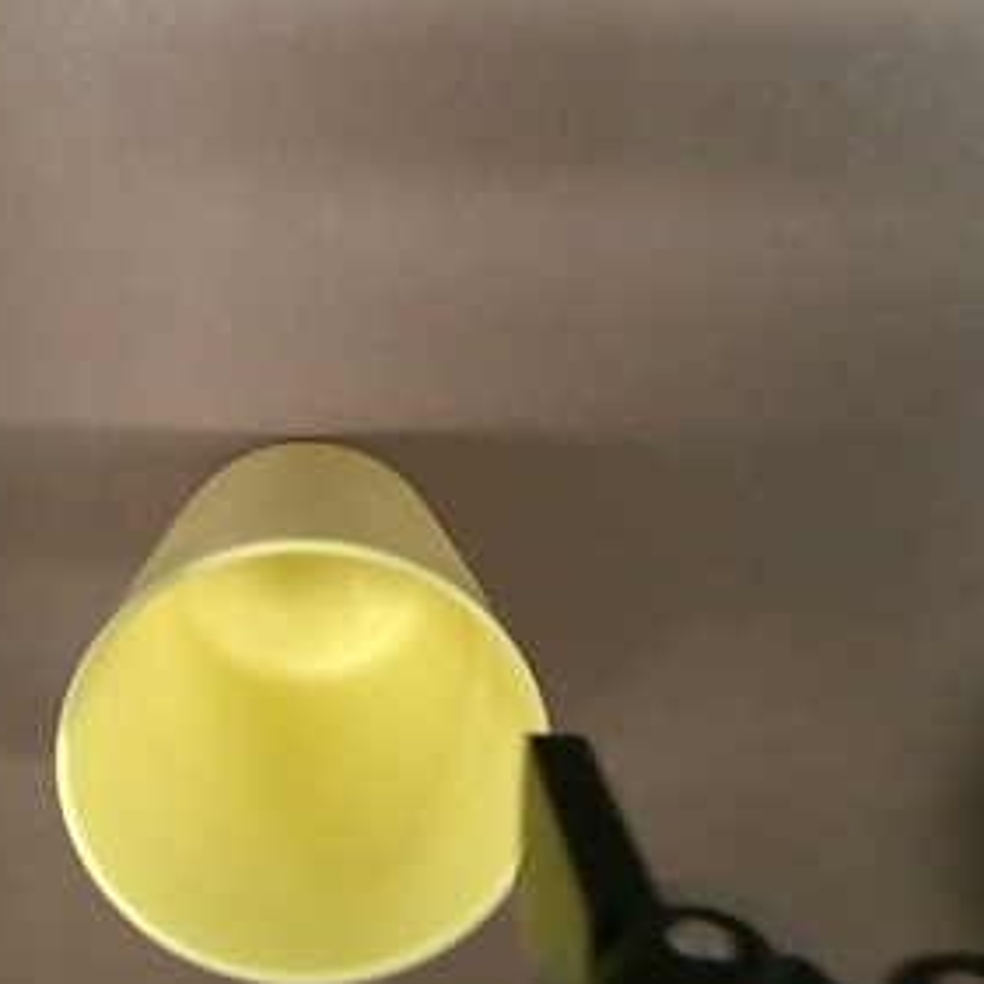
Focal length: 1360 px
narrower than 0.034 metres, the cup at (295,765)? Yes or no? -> No.
